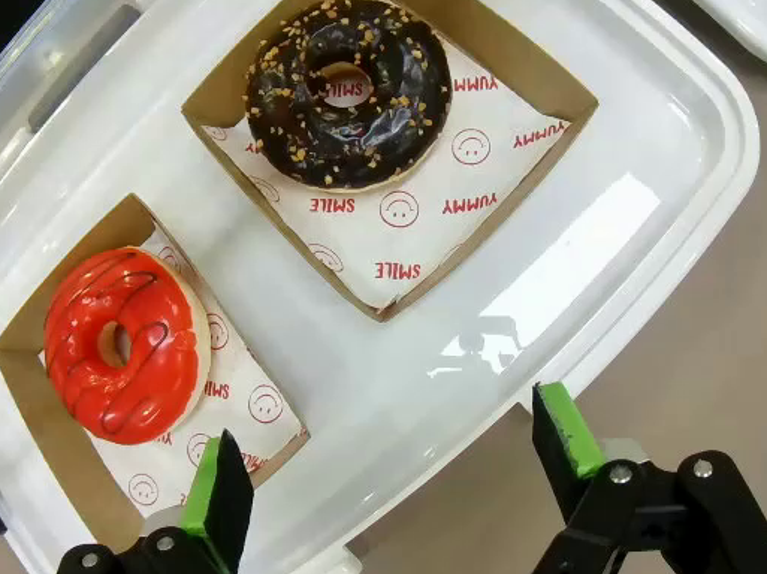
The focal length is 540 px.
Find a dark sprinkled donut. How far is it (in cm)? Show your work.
Location: (328, 145)
Edge pixels: (247, 93), (450, 93)
Size in pixels = 450 - 247 = 203 px
True size ≈ 8.8 cm
Depth = focal length · true size / size in pixels = 540 · 8.8 / 203 = 23.4 cm
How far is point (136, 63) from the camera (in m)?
0.289
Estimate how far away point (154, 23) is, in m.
0.285
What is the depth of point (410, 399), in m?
0.230
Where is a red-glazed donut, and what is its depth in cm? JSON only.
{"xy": [129, 402], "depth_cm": 22.8}
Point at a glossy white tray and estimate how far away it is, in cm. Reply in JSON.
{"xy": [392, 398], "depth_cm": 23.3}
